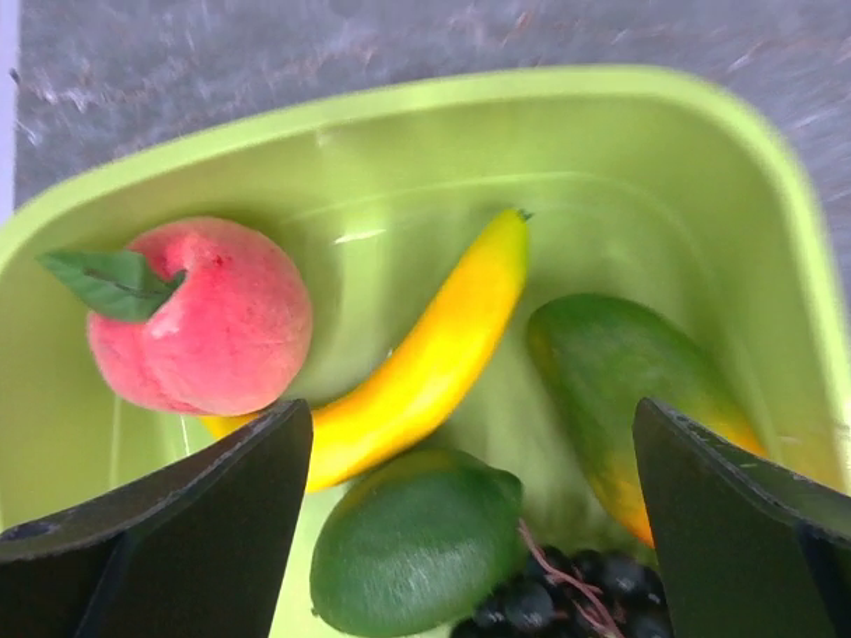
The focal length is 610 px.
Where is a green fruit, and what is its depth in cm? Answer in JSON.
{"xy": [419, 546], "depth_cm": 20.7}
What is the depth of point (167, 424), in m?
0.261
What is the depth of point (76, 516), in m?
0.080
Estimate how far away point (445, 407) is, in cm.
23.1
